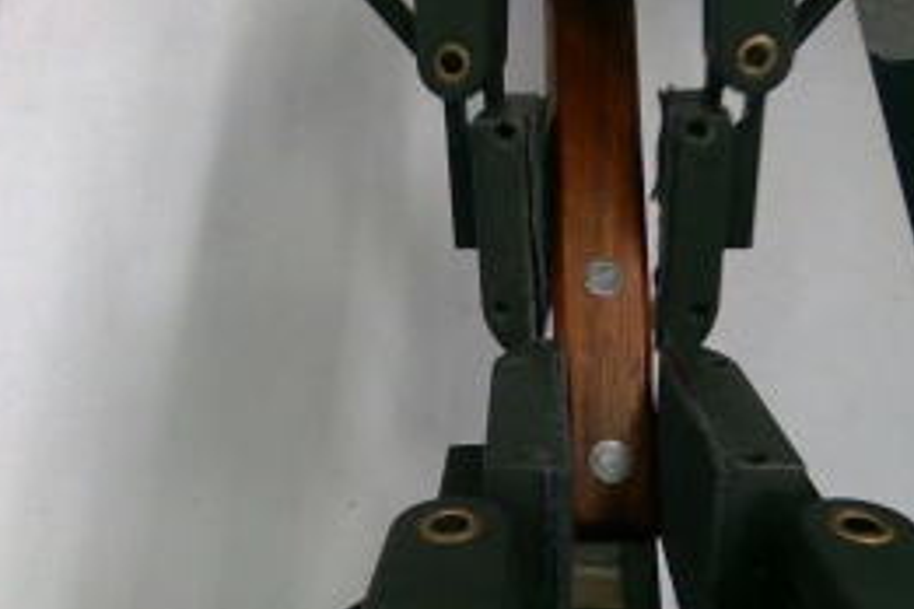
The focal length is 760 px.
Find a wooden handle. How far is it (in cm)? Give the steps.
Position in the image: (600, 288)
Opposite edges: (556, 259), (647, 255)
Size in the image = sqrt((647 - 556)^2 + (259 - 255)^2) = 91 px
True size ≈ 1.2 cm
Depth = focal length * true size / size in the image = 760 * 1.2 / 91 = 10.0 cm
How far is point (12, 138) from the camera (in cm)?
18.8
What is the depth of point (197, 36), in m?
0.200
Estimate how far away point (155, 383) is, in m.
0.166
